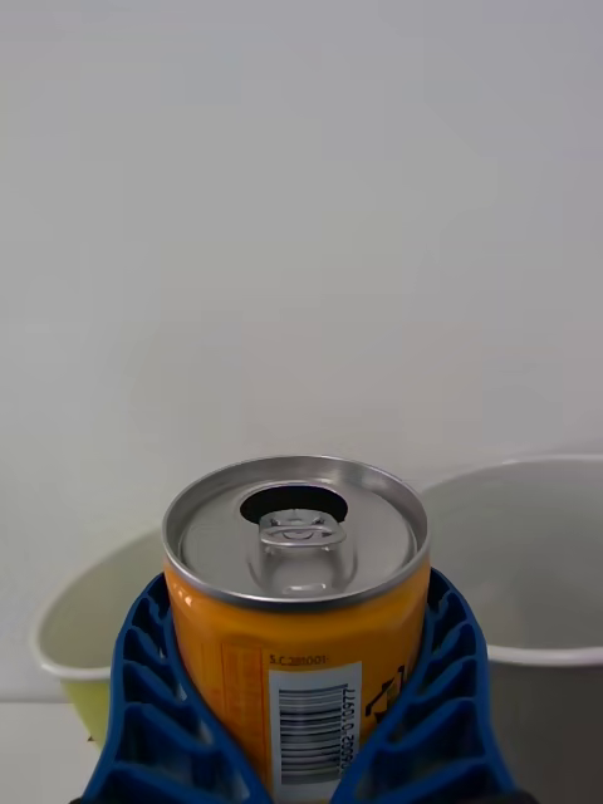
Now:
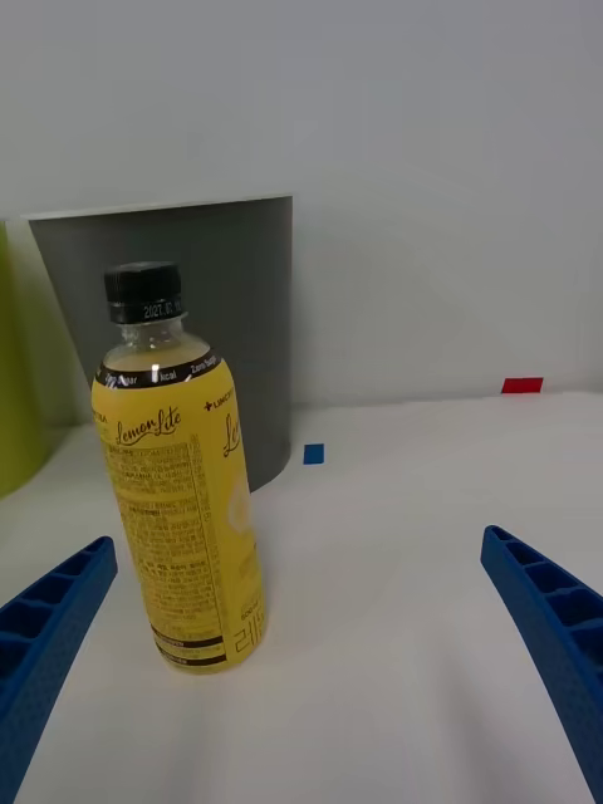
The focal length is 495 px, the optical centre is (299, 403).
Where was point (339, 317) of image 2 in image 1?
out of view
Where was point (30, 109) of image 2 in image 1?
[319, 399]
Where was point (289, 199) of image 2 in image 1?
out of view
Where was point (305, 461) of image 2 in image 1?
out of view
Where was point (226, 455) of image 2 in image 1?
out of view
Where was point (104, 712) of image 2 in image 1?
out of view
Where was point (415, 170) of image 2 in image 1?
out of view
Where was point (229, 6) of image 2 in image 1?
[557, 252]
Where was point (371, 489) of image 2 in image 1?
out of view
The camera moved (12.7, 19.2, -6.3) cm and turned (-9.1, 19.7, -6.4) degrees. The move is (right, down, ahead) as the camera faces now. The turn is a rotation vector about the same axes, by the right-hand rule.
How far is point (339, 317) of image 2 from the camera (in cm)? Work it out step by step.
Same point in image 1: out of view, so can't triangulate
Depth ≈ 52.9 cm
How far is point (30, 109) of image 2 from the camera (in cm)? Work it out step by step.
Same point in image 1: (319, 399)
Lens distortion: small
Without the rotation = (319, 399) rotated by (9.1, -19.7, 6.4) degrees = (148, 309)
Disparity in y = 309 - 109 = 200 px
Pixels from centre = 309 - 403 = -94 px
Depth = (focal length · move down - pixels from centre · move ahead) / disparity = (495 · 19.2 - (-94) · (-6.3)) / 200 = (9504 - 592.2) / 200 = 8911.8 / 200 = 44.6 cm
